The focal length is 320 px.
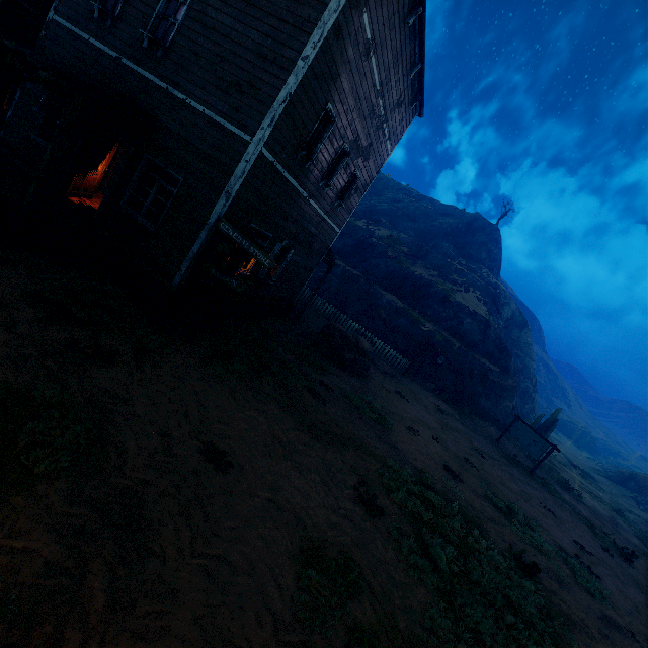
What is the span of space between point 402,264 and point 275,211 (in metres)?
23.8

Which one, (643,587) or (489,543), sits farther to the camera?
(643,587)

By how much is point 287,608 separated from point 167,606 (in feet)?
4.97

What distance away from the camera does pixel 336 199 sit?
12.8 meters

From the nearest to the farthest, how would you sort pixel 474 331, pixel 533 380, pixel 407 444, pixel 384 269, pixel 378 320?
pixel 407 444 < pixel 378 320 < pixel 474 331 < pixel 384 269 < pixel 533 380

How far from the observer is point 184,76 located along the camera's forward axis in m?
8.05

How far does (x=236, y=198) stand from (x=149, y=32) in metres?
4.93

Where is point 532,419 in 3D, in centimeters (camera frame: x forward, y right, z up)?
(3969, 2549, -1172)

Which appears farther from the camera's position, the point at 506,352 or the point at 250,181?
the point at 506,352

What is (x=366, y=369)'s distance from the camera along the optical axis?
15844 millimetres

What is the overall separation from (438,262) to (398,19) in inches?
1168

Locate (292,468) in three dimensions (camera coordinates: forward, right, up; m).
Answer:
(6.58, -0.65, -2.93)

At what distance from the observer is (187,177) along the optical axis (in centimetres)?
809

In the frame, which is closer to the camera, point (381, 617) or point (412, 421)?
point (381, 617)

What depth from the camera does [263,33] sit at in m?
7.43

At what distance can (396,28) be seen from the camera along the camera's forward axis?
9180mm

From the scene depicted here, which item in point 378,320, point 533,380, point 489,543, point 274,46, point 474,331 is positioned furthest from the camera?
point 533,380

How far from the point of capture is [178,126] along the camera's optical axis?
26.7 feet

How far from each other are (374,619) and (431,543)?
8.27 feet

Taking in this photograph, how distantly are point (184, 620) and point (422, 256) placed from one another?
1469 inches

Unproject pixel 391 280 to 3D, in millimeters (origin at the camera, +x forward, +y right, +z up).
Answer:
(30047, 6244, 3991)

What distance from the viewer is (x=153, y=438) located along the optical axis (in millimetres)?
5141

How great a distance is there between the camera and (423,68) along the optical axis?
11500mm
